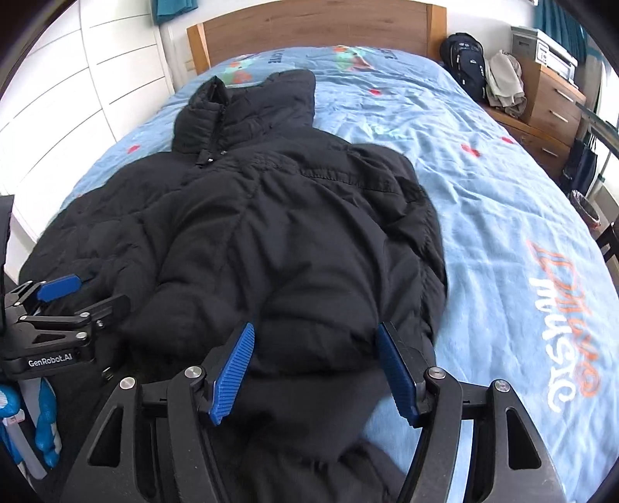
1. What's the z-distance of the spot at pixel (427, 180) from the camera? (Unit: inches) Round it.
11 in
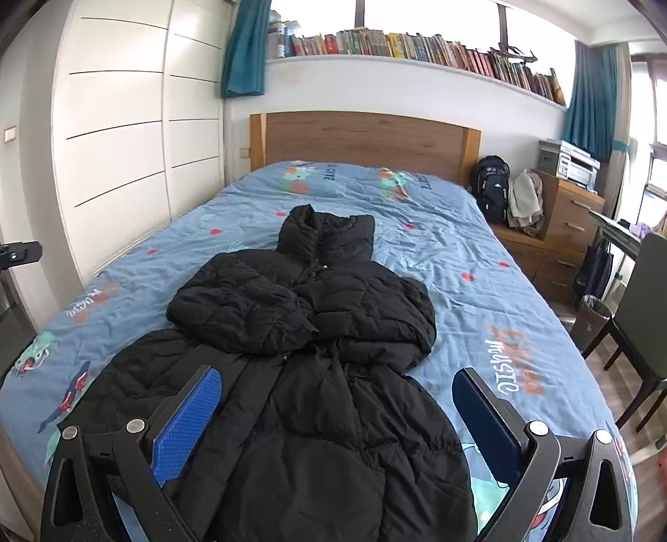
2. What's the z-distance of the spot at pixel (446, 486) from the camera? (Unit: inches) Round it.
8 in
